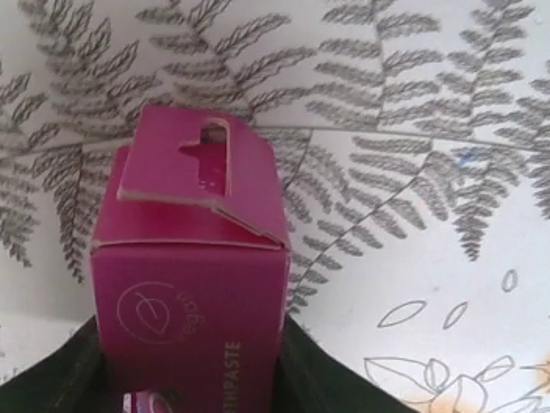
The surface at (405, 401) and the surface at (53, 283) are 10.0 centimeters apart.
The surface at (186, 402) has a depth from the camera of 10.8 centimeters.
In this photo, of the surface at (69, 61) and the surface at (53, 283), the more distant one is the surface at (53, 283).
